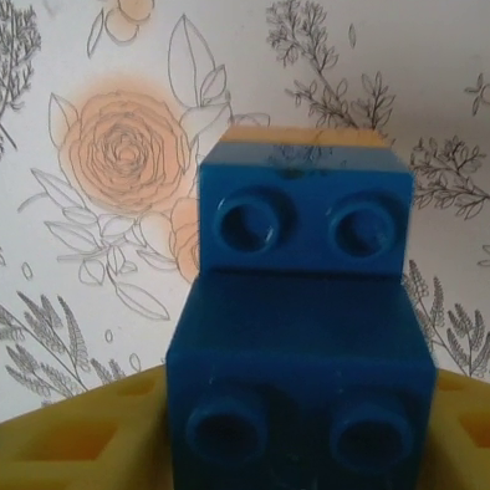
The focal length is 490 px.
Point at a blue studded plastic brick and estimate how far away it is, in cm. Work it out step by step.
Position in the image: (300, 374)
Edge pixels: (168, 385), (434, 385)
Apparent size = 434 - 168 = 266 px
Actual size ≈ 3.6 cm
Distance from the camera = focal length · actual size / apparent size = 490 · 3.6 / 266 = 6.6 cm
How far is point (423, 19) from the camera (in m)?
0.136
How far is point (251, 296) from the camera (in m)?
0.077
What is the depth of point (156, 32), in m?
0.139
